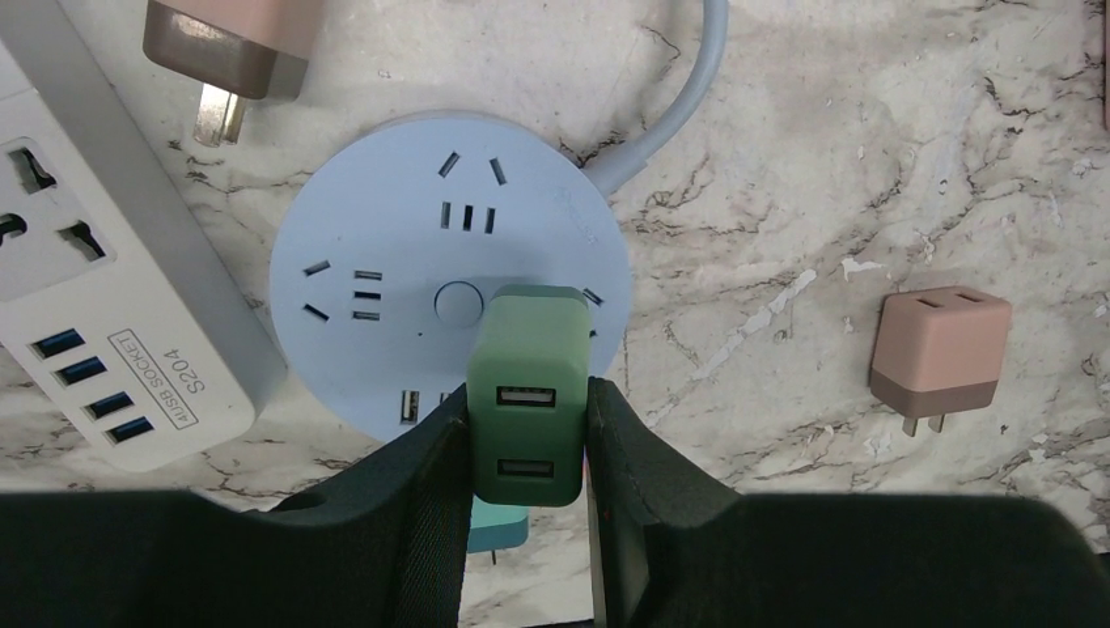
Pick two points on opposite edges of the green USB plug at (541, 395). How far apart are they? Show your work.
Real span: about 2.5 cm
Opposite edges: (468, 391), (586, 398)
Span in pixels = sqrt((586 - 468)^2 + (398 - 391)^2) = 118 px
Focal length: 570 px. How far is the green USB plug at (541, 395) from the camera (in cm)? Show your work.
Distance = focal length * real span / span in pixels = 570 * 2.5 / 118 = 12.1 cm
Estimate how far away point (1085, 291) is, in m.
0.248
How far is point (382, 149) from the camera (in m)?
0.154
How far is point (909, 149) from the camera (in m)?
0.209
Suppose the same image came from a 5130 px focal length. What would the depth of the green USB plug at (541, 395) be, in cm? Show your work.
Distance = focal length * real span / span in pixels = 5130 * 2.5 / 118 = 108.7 cm
